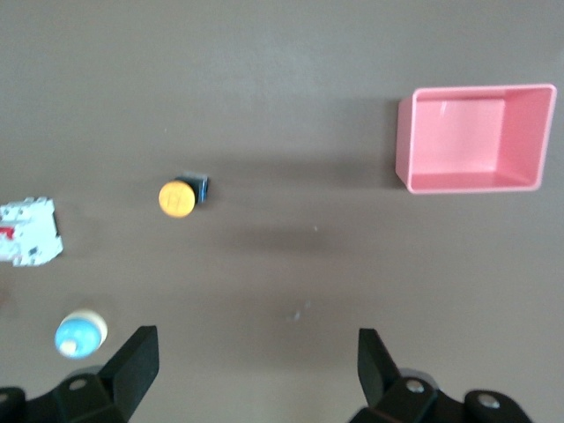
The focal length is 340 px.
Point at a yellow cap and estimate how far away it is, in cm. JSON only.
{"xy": [177, 198], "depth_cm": 36.8}
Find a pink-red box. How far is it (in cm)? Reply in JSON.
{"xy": [469, 138], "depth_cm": 42.3}
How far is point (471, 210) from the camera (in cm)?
44.9
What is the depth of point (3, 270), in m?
0.477
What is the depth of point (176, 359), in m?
0.516
